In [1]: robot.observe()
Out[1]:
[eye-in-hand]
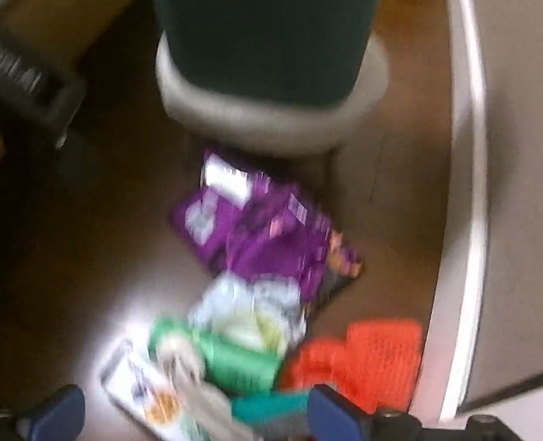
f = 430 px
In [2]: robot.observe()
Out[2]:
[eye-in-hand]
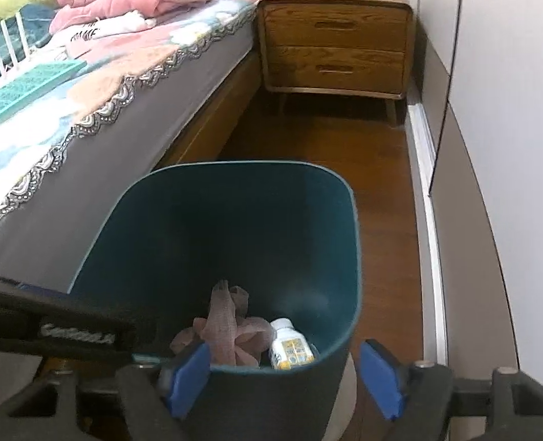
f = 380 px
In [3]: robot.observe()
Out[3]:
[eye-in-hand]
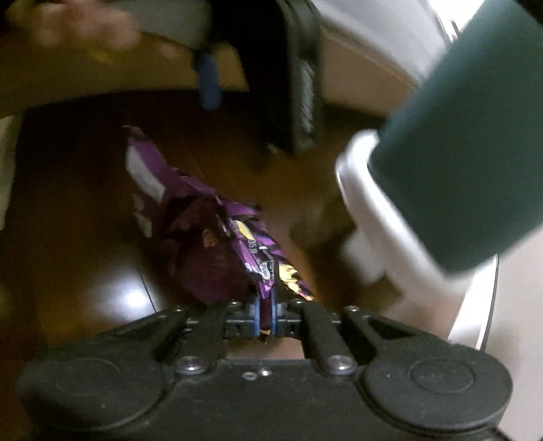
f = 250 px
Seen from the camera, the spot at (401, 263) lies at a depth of eleven inches.
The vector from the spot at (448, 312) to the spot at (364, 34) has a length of twenty-four inches.
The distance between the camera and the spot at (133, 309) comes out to nine inches.
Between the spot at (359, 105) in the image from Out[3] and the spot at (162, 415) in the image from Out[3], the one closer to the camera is the spot at (162, 415) in the image from Out[3].
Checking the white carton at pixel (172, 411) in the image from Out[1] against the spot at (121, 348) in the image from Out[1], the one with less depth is the white carton at pixel (172, 411) in the image from Out[1].
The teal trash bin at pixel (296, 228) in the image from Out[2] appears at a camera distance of sixteen inches.
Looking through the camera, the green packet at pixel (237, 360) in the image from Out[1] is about sixteen inches away.
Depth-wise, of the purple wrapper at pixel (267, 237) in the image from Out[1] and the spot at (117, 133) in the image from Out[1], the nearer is the purple wrapper at pixel (267, 237) in the image from Out[1].
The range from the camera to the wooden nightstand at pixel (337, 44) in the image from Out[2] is forty-three inches.
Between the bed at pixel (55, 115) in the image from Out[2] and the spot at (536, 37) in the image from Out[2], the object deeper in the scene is the bed at pixel (55, 115) in the image from Out[2].
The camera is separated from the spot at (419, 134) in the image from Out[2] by forty-one inches.
